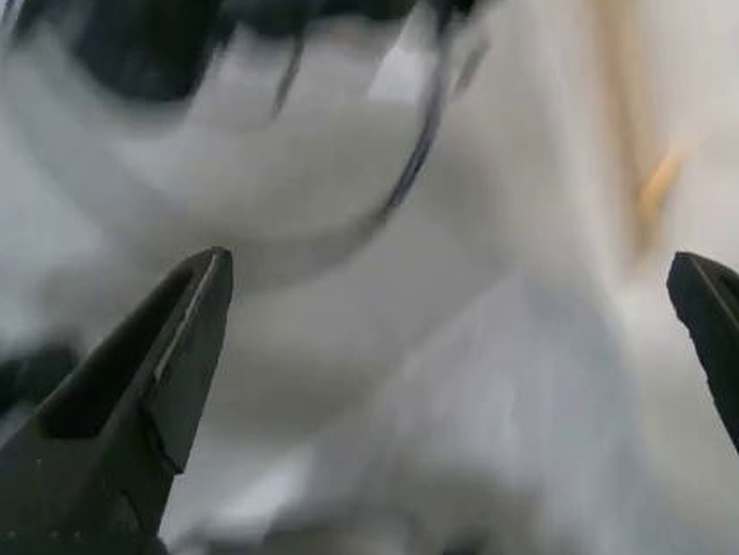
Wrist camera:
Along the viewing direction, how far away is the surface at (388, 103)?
Around 72 cm.

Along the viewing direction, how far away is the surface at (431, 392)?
Around 92 cm.

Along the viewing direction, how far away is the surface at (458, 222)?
Around 88 cm.

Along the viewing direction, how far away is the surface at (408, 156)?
Around 78 cm.

